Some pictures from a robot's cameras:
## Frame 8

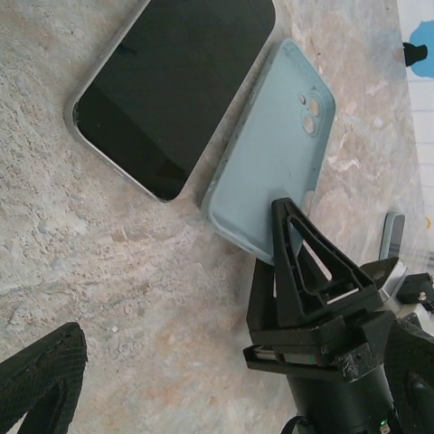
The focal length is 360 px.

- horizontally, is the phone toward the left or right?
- Left
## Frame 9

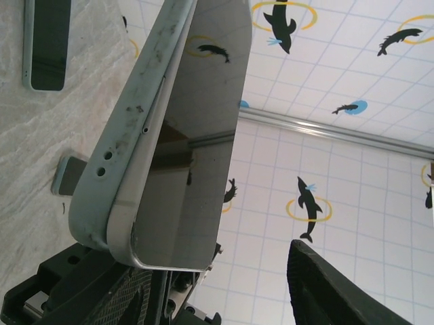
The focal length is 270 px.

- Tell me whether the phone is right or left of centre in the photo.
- Left
